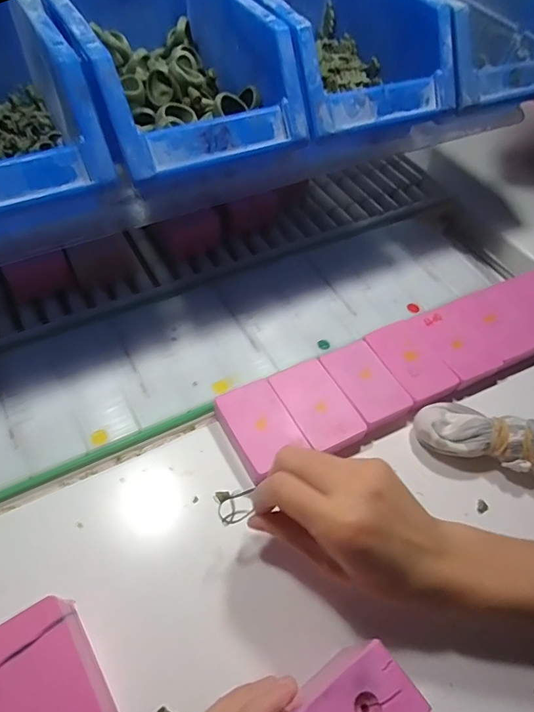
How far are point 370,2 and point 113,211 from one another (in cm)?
26.9

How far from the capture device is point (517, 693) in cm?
23.6

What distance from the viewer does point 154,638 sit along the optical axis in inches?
9.37

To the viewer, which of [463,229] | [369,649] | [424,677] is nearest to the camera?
[369,649]

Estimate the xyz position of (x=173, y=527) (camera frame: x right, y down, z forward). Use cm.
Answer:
(-6.1, 11.1, 27.6)

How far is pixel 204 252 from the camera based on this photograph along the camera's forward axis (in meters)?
0.435

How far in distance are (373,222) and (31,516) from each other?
1.365 ft

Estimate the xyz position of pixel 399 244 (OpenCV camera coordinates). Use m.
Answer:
(0.131, -0.109, 0.459)

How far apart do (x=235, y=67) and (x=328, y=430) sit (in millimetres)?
267

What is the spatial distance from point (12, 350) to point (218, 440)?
0.183 metres

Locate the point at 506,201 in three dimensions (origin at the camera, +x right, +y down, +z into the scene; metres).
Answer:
(0.268, -0.172, 0.530)

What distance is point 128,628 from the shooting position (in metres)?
0.240

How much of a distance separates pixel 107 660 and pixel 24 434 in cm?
15.7

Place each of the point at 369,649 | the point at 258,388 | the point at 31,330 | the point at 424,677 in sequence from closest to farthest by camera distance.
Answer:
the point at 369,649
the point at 424,677
the point at 258,388
the point at 31,330

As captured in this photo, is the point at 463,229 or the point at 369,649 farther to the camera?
the point at 463,229

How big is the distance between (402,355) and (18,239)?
28.4 cm

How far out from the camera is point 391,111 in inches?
13.14

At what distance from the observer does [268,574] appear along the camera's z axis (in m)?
0.265

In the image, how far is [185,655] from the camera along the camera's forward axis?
233mm

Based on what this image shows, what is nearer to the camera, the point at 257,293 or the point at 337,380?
the point at 337,380

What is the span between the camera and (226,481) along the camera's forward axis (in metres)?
0.300

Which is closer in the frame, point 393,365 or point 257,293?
point 393,365

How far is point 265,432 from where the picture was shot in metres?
0.306
